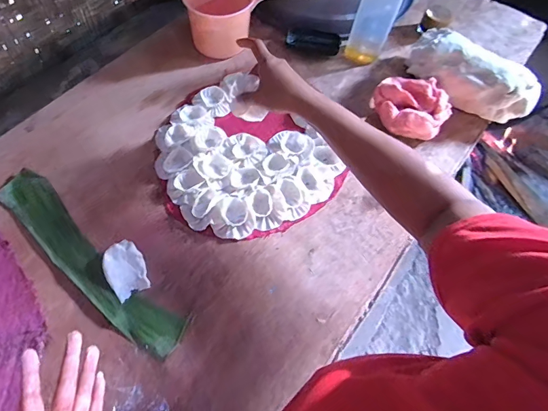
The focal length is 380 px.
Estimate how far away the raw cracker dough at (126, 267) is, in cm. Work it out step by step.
Opposite edges: (114, 243), (141, 291)
Real size: about 7.8 cm
Size in pixels = sqrt((141 - 114)^2 + (291 - 243)^2) = 55 px
Distance = focal length * real size / size in pixels = 380 * 7.8 / 55 = 53.9 cm
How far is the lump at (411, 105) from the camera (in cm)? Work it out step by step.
Opposite edges: (370, 106), (452, 106)
Real size: about 14.2 cm
Size in pixels = 452 - 370 = 82 px
Distance = focal length * real size / size in pixels = 380 * 14.2 / 82 = 65.8 cm
